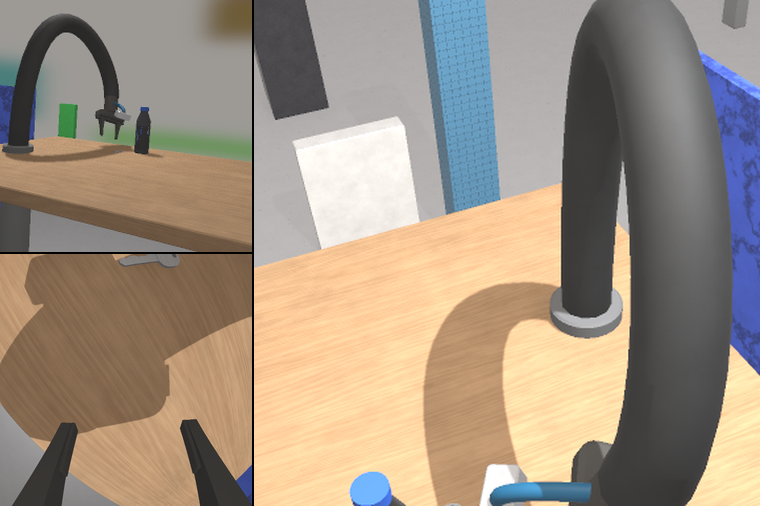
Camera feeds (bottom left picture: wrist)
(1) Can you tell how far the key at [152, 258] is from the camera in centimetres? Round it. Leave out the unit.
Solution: 9
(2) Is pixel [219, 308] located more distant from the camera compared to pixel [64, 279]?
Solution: yes
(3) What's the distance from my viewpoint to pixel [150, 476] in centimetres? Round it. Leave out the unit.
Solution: 15
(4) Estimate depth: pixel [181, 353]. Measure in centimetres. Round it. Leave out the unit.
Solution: 12
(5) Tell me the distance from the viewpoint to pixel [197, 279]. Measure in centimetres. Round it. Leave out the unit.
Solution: 11
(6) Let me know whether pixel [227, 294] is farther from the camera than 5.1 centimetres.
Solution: yes
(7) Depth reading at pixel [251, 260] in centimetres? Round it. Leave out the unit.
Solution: 12
